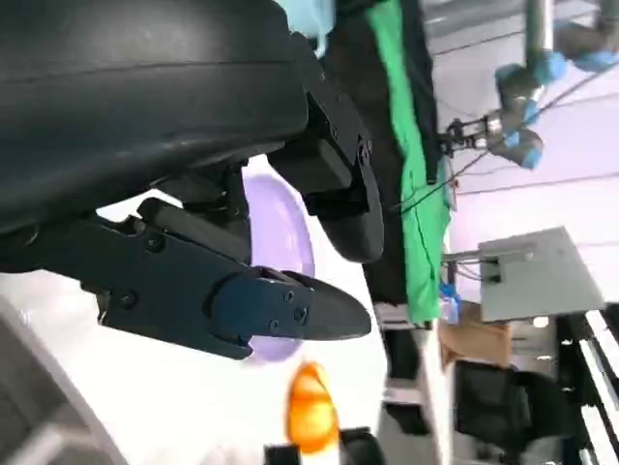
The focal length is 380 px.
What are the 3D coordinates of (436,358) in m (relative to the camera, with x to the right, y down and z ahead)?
(0.425, 0.436, 1.323)

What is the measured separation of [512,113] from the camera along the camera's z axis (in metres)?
1.103

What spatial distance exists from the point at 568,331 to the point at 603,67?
5.279 metres

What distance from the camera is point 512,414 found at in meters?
2.088

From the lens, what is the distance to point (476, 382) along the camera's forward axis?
84.32 inches

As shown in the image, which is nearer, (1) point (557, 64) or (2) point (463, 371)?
(1) point (557, 64)

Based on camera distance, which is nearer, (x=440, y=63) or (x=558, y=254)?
(x=558, y=254)

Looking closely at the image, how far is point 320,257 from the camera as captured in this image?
602mm

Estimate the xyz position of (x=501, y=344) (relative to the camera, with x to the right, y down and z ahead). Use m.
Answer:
(0.644, 0.382, 1.305)

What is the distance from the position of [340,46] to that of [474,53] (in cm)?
146.3

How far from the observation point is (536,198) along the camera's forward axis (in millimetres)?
1880

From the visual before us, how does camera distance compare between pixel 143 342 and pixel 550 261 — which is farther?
pixel 550 261

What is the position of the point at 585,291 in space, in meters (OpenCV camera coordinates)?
(0.848, 0.179, 1.180)

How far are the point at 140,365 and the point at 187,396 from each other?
0.191 ft

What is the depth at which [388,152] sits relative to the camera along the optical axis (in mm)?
855

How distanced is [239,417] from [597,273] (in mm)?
2167

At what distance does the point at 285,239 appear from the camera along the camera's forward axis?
1.541ft

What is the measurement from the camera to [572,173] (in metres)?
1.786

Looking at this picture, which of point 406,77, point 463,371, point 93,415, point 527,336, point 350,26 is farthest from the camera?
point 527,336

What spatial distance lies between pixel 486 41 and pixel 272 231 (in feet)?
6.234

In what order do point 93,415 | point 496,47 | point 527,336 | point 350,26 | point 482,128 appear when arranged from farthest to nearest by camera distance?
point 527,336
point 496,47
point 482,128
point 350,26
point 93,415

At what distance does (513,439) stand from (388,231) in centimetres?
189.3

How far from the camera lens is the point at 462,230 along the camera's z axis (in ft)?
6.787
